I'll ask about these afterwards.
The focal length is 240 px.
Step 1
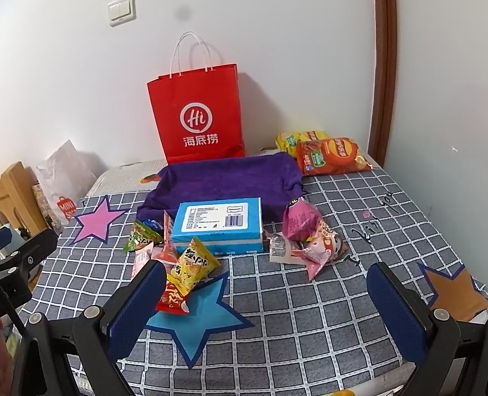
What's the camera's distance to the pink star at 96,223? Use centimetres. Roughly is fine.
51
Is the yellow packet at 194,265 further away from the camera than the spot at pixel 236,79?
no
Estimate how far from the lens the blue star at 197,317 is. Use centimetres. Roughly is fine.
31
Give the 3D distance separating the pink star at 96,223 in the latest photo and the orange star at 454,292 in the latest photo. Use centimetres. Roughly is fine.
77
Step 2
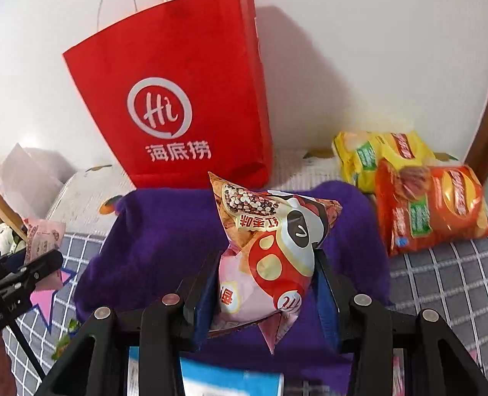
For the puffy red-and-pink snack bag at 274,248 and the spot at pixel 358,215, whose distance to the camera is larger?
spot at pixel 358,215
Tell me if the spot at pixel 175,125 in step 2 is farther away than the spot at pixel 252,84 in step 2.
yes
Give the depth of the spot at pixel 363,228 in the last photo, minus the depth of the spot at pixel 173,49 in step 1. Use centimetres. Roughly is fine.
-32
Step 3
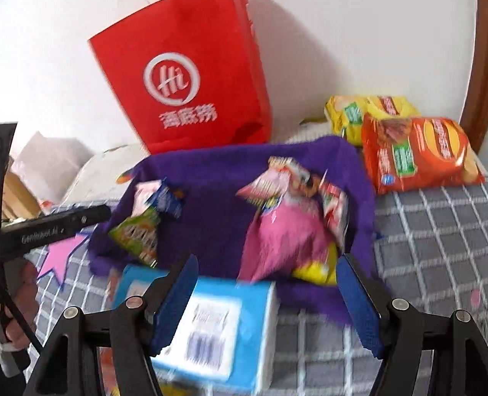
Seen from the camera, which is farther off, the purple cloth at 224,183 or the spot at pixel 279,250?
purple cloth at 224,183
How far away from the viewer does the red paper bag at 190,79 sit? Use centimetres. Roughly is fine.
29
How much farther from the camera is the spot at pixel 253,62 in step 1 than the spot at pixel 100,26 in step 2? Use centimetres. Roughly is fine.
35
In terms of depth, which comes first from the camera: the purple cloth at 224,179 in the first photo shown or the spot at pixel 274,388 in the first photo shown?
spot at pixel 274,388 in the first photo shown
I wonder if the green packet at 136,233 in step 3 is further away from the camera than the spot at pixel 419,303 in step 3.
yes
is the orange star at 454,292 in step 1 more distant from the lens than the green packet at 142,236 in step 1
no
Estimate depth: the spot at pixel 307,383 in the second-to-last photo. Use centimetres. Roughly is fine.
17
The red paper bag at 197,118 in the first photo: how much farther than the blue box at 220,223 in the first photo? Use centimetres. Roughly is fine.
18
